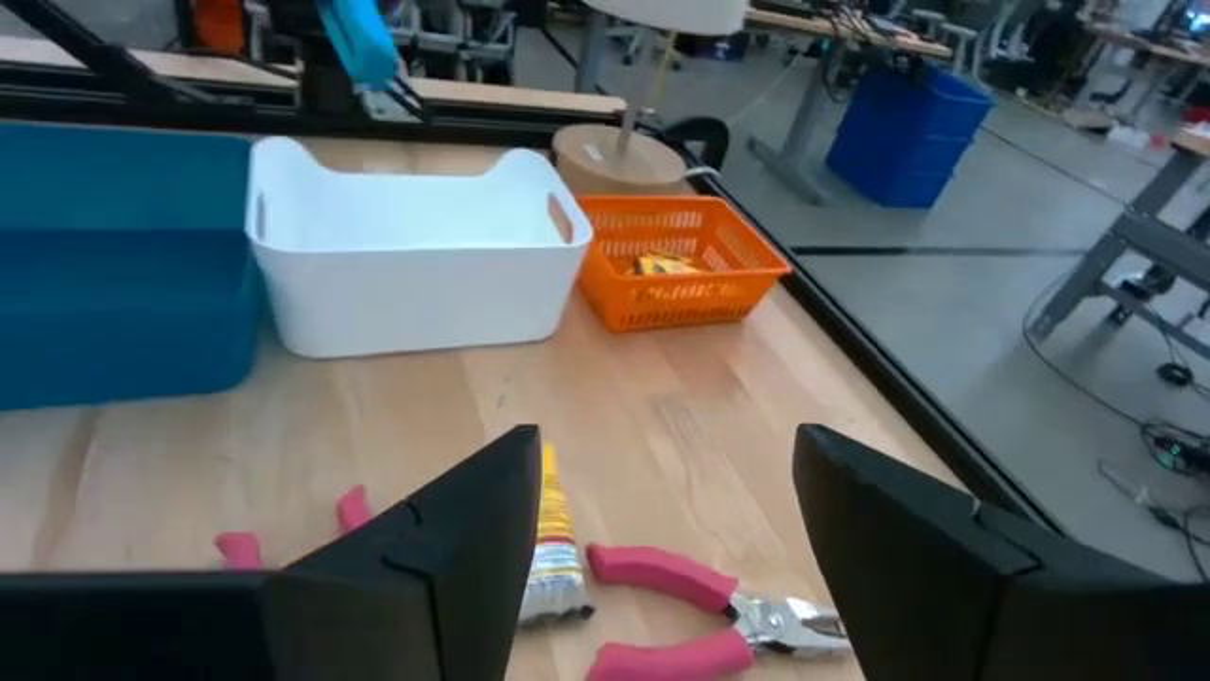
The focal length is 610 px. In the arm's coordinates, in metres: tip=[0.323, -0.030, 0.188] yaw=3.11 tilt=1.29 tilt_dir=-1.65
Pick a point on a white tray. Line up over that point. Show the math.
White tray: pixel (407, 256)
Going straight down, the gripper lands: below the image
Gap right in the image ≈ -0.105 m
Gap up in the image ≈ 0.219 m
Image right, in the arm's axes = (cos(yaw), sin(yaw)) = (cos(3.11), sin(3.11)) = (-1.000, 0.032)
Image up, in the arm's axes = (-sin(yaw), cos(yaw)) = (-0.032, -1.000)
Move = gap right × image right + gap up × image up = -0.105 × (-1.000, 0.032) + 0.219 × (-0.032, -1.000) = (0.098, -0.222) m
New position = tip + move = (0.323, -0.030) + (0.098, -0.222) = (0.421, -0.252) m
Length of the move = √(0.098² + (-0.222)²) = 0.243 m
Already lined up (within 0.02 m)? 0.243 ≥ 0.02, so no
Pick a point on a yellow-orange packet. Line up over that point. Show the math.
Yellow-orange packet: pixel (551, 549)
Going straight down, the gripper lands: below the image
Gap right in the image ≈ -0.008 m
Gap up in the image ≈ 0.094 m
Image right, in the arm's axes = (cos(yaw), sin(yaw)) = (cos(3.11), sin(3.11)) = (-1.000, 0.032)
Image up, in the arm's axes = (-sin(yaw), cos(yaw)) = (-0.032, -1.000)
Move = gap right × image right + gap up × image up = -0.008 × (-1.000, 0.032) + 0.094 × (-0.032, -1.000) = (0.005, -0.094) m
New position = tip + move = (0.323, -0.030) + (0.005, -0.094) = (0.328, -0.124) m
Length of the move = √(0.005² + (-0.094)²) = 0.094 m
Already lined up (within 0.02 m)? 0.094 ≥ 0.02, so no
